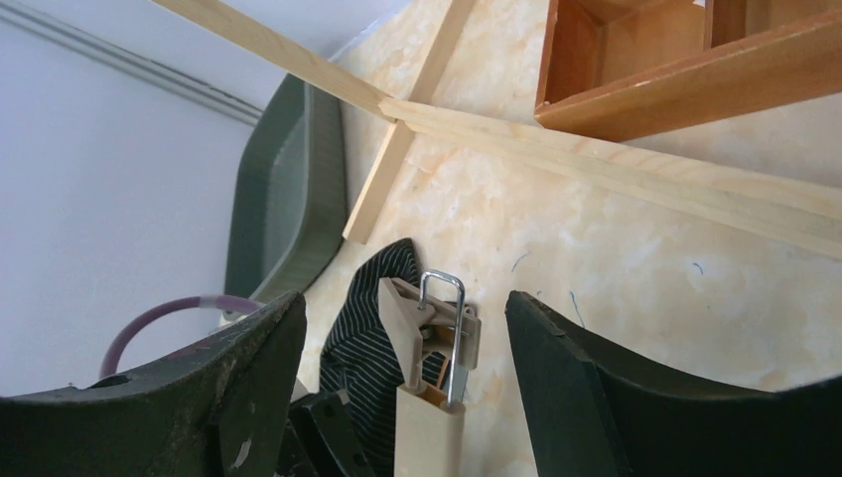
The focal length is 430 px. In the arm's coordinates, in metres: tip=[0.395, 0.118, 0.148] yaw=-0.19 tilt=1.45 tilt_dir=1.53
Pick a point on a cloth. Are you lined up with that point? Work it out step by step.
Cloth: at (360, 368)
Going straight down, the gripper lands at: (445, 311)
Gap right in the picture ≈ -0.202 m
Gap up in the picture ≈ 0.029 m (measured parallel to the ground, though from here the point appears below the landing spot)
Picture right, in the arm's axes = (cos(yaw), sin(yaw)) = (cos(-0.19), sin(-0.19)) = (0.982, -0.189)
Picture up, in the arm's axes = (-sin(yaw), cos(yaw)) = (0.189, 0.982)
Move = gap right × picture right + gap up × picture up = -0.202 × (0.982, -0.189) + 0.029 × (0.189, 0.982) = (-0.193, 0.067) m
New position = tip + move = (0.395, 0.118) + (-0.193, 0.067) = (0.202, 0.185) m
Distance to move = √((-0.193)² + 0.067²) = 0.204 m
Lined up (within 0.02 m)? 0.204 ≥ 0.02, so no
